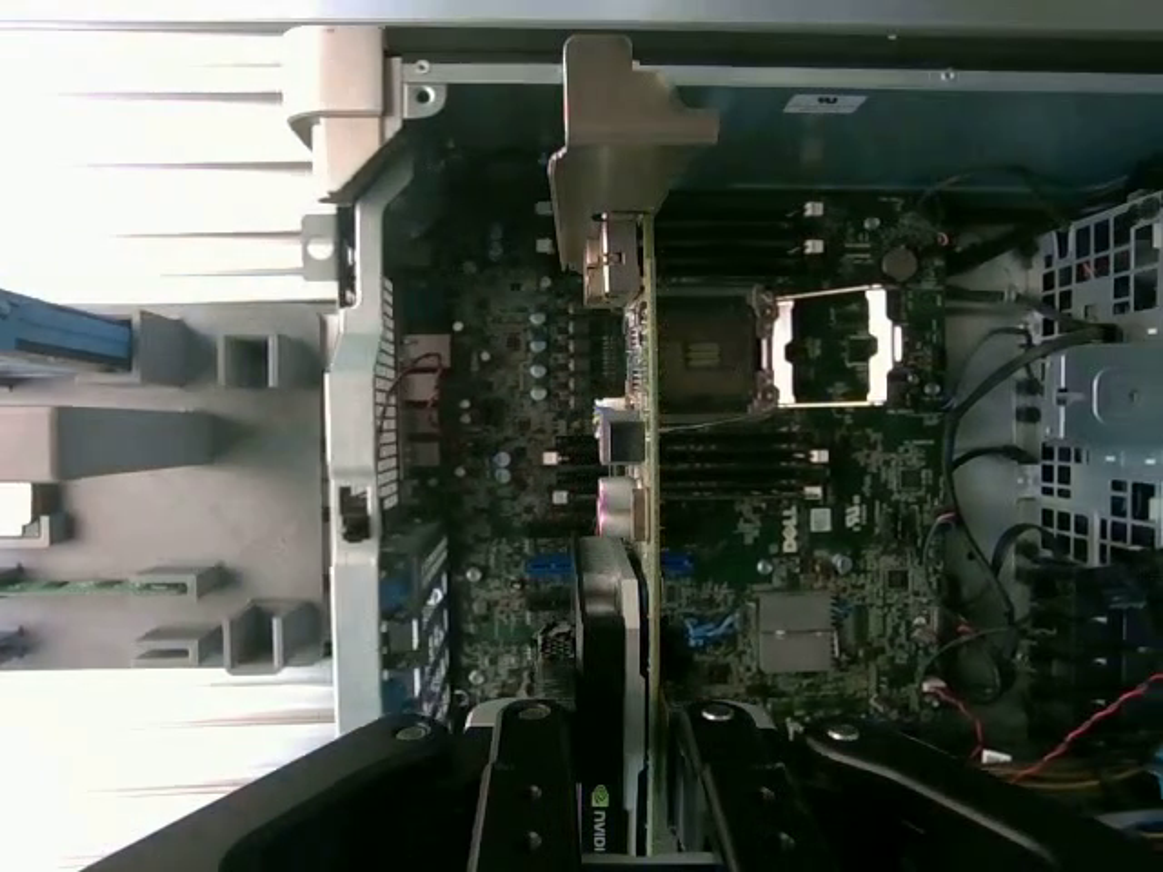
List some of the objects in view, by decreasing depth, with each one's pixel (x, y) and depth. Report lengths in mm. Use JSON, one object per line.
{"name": "black cable", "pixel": [954, 293], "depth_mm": 423}
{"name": "black cable", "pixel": [976, 255], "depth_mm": 422}
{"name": "black cable", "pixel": [1016, 455], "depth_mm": 422}
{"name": "green computer motherboard", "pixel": [800, 338], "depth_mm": 403}
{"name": "black cable", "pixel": [1003, 676], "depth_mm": 400}
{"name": "black cable", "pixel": [954, 416], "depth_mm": 398}
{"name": "black cable", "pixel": [1009, 538], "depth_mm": 396}
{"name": "blue plastic part", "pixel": [698, 634], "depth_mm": 394}
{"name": "black cable", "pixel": [1034, 182], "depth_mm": 385}
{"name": "blue plastic part", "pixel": [37, 338], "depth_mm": 302}
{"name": "blue plastic part", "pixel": [395, 591], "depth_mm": 291}
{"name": "blue plastic part", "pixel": [397, 700], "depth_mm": 284}

